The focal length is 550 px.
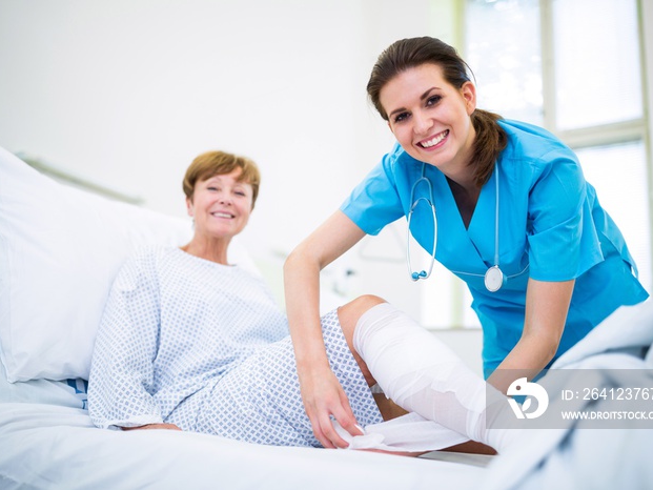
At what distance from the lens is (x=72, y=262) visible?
3.88 feet

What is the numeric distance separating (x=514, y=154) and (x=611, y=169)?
8.39 feet

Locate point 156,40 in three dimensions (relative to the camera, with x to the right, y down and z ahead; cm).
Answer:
(-61, -73, 194)

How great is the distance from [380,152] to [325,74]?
0.66m

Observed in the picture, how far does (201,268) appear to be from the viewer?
135 centimetres

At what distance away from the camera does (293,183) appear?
268 centimetres

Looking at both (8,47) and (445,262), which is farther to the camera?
(8,47)

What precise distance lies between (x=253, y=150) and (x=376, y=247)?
1.20 metres

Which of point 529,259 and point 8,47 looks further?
point 8,47

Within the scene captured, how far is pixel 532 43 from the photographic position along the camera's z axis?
3505 millimetres

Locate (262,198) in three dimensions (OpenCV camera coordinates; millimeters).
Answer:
(-295, -215, 2504)

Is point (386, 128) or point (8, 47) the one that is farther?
point (386, 128)

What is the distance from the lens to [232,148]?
2.28m

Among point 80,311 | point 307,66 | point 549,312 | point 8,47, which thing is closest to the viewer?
point 549,312

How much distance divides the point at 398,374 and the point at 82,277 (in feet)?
2.47

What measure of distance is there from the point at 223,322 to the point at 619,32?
319 centimetres

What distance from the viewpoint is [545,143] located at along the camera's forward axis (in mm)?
1028

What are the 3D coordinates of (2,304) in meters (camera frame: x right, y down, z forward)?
(-0.64, 0.12, 1.07)

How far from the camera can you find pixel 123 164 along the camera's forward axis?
1.77m

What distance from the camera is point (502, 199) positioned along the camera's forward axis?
1.05 metres

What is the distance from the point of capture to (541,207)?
99 cm

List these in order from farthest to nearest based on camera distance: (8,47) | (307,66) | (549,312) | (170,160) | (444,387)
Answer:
(307,66), (170,160), (8,47), (549,312), (444,387)

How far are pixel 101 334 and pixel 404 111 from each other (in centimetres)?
76
